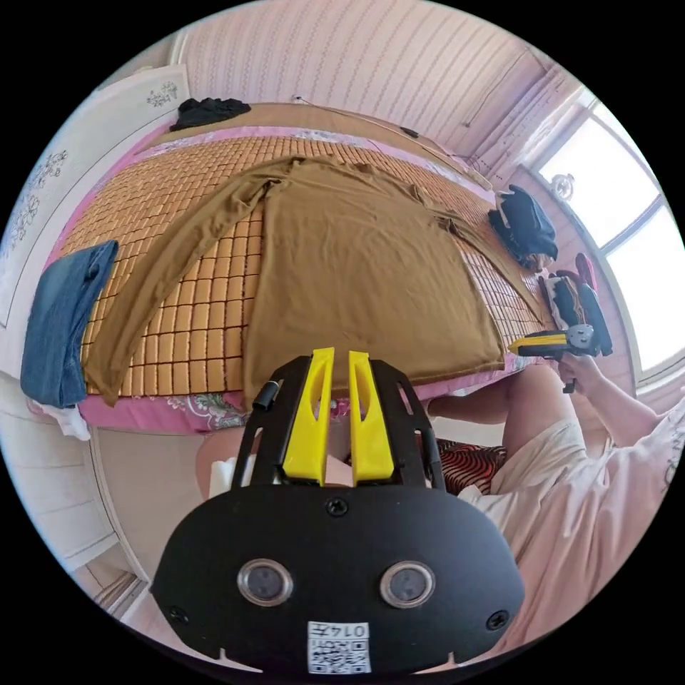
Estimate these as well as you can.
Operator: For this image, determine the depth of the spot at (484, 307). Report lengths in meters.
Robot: The camera is 0.369 meters from the spot at (484, 307).
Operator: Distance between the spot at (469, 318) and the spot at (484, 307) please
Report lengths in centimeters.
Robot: About 7.8 centimeters, straight-line.
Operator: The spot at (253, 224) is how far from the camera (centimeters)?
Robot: The camera is 27.0 centimeters from the spot at (253, 224).
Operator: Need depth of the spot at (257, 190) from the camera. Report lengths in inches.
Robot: I'd say 11.3 inches.
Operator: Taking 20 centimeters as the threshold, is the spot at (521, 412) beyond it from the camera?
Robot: yes
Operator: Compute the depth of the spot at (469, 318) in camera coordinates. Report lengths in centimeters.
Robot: Roughly 33.9 centimeters.
